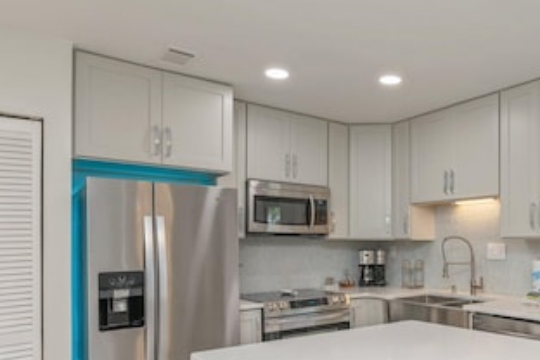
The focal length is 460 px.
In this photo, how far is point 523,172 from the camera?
301 centimetres

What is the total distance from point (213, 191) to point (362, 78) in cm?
125

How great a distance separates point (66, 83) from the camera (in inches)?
116

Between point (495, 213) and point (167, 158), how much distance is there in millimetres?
2559

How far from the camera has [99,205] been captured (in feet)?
9.30

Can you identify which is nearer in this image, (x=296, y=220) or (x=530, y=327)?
(x=530, y=327)

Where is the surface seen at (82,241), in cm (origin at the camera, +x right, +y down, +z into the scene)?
(-104, 38, 297)

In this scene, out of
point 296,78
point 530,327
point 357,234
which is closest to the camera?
point 530,327

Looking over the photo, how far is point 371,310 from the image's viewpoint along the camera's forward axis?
147 inches

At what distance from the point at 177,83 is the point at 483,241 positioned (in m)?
2.64

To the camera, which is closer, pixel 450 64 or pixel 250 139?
pixel 450 64

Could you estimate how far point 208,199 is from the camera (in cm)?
311

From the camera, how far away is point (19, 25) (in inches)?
111

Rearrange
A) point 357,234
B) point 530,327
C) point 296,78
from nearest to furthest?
point 530,327 < point 296,78 < point 357,234

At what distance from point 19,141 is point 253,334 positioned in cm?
176

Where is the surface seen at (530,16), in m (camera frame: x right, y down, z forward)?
(1.30, -0.82, 2.21)

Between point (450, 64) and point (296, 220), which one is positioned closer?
point (450, 64)

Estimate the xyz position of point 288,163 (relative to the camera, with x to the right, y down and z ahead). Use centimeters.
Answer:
(19, -12, 400)

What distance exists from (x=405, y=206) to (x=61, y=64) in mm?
2716

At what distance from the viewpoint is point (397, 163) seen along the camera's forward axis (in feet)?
13.9

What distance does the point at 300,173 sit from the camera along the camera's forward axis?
13.3 ft

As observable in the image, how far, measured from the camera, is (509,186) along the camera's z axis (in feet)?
10.2

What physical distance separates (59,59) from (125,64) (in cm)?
37
